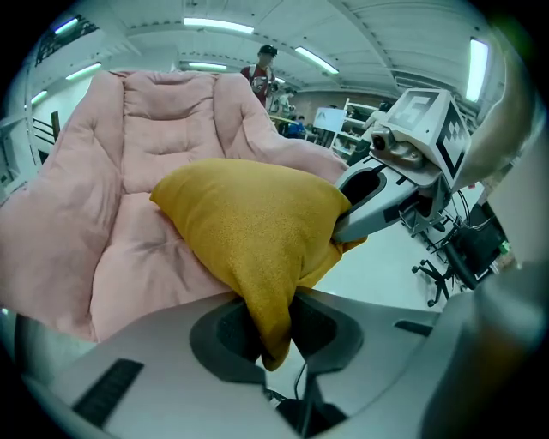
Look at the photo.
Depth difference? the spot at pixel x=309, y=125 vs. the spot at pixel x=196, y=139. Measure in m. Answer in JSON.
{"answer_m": 3.707}
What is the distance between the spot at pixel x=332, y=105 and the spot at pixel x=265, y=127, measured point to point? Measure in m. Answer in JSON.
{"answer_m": 4.916}
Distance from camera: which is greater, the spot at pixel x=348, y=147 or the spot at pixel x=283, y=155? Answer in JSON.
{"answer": "spot at pixel x=348, y=147"}
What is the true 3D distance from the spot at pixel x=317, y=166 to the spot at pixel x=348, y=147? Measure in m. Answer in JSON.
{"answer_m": 3.978}
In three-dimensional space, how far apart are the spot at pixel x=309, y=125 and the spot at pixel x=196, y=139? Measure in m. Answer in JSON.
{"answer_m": 5.162}
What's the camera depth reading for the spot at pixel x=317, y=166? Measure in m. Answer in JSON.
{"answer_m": 0.246}
